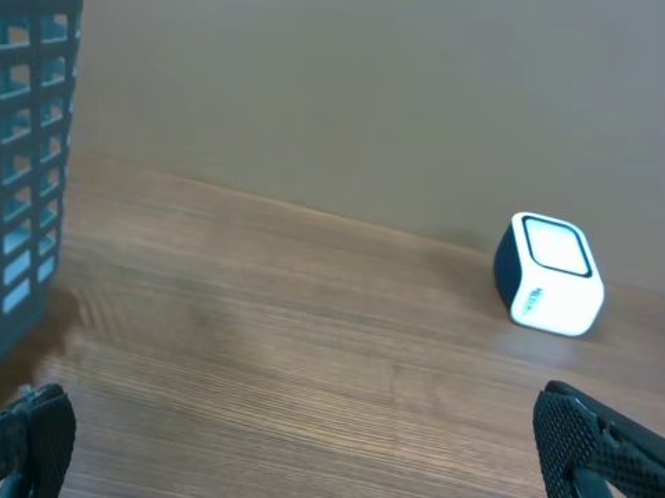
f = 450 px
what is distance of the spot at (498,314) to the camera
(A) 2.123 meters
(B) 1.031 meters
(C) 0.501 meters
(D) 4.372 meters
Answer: C
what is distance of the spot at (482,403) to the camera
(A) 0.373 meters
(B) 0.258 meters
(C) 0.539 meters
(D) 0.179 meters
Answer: A
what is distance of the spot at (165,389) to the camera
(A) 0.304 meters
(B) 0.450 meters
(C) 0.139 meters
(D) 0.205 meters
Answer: A
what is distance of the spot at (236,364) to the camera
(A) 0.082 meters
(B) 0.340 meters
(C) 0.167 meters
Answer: B
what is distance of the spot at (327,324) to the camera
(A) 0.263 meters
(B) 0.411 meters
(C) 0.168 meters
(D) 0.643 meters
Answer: B
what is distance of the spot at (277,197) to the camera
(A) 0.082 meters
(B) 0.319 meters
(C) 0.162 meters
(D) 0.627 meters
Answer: D
